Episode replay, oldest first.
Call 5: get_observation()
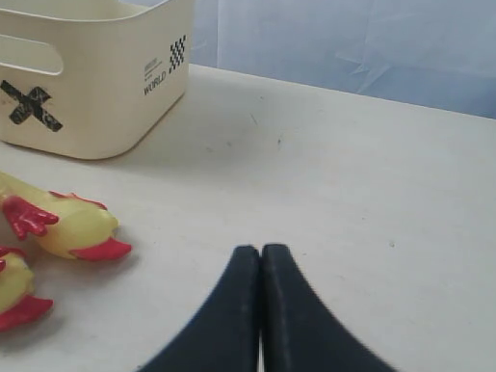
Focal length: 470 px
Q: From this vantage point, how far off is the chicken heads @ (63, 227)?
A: In this image, the depth of the chicken heads @ (63, 227) is roughly 33.3 centimetres.
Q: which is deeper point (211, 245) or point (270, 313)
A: Out of point (211, 245) and point (270, 313), the one further from the camera is point (211, 245).
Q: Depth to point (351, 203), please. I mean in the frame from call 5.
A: Point (351, 203) appears at a camera distance of 43.9 centimetres.
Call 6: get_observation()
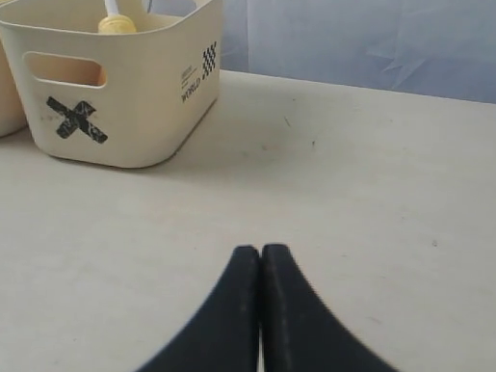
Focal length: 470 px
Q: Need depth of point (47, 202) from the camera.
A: The depth of point (47, 202) is 43.3 centimetres.
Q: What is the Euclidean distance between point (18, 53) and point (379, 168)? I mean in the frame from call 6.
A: Point (18, 53) and point (379, 168) are 35.5 centimetres apart.
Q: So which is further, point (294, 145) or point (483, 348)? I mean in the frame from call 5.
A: Of point (294, 145) and point (483, 348), the more remote from the camera is point (294, 145).
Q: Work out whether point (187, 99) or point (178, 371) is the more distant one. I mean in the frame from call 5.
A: Depth comparison of point (187, 99) and point (178, 371): the farther is point (187, 99).
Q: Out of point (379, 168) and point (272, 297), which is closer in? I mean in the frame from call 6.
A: Between point (379, 168) and point (272, 297), the one that comes first in depth is point (272, 297).
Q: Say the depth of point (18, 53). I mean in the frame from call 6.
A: From the lens, point (18, 53) is about 41.9 centimetres away.
